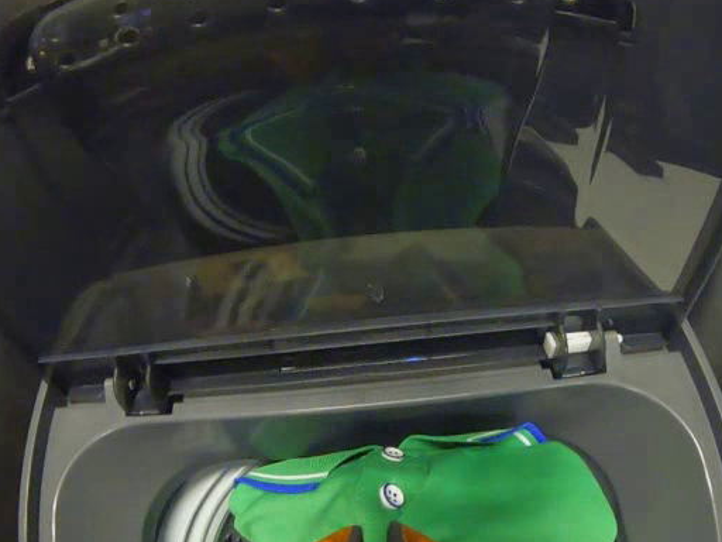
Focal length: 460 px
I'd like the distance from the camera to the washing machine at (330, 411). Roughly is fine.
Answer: 20 centimeters.
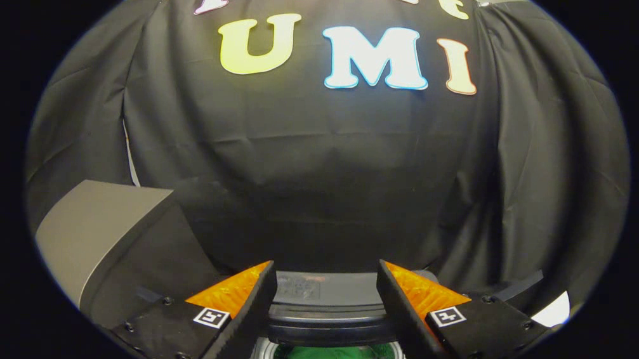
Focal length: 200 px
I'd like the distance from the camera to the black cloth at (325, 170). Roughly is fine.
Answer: 74 centimeters.
